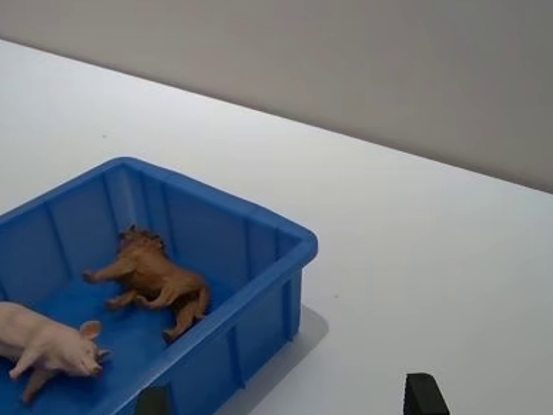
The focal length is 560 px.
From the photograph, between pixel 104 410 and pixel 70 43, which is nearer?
pixel 104 410

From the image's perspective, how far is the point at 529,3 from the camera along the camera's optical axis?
0.45 metres

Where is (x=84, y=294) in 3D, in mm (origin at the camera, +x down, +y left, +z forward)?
(61, 134, 388)

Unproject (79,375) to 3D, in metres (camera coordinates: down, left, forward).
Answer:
(0.101, 0.119, 0.329)

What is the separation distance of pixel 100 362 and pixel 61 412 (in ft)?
0.12

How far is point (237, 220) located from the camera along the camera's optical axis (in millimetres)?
358

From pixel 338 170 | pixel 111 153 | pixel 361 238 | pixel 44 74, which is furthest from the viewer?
pixel 44 74

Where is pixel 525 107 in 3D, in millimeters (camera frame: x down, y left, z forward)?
(-85, -212, 488)

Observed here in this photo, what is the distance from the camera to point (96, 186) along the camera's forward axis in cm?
39.6

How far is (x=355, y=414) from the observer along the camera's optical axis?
0.31 m

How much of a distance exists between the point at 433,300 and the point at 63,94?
1.734 ft

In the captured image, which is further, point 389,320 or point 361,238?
point 361,238

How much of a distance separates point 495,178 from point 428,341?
0.22 m

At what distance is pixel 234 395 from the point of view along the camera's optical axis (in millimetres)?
317

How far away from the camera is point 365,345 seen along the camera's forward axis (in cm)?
35.0

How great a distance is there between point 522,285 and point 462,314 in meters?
0.06

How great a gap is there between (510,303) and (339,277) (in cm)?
11.7

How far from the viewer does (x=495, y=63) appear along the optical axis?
19.10 inches

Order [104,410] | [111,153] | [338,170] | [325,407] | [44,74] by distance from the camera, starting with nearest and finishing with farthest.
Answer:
[104,410]
[325,407]
[338,170]
[111,153]
[44,74]

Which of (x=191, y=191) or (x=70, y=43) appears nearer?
(x=191, y=191)

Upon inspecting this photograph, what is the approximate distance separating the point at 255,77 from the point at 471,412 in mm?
447

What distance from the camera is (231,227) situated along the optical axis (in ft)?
1.20

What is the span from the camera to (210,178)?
0.53 m
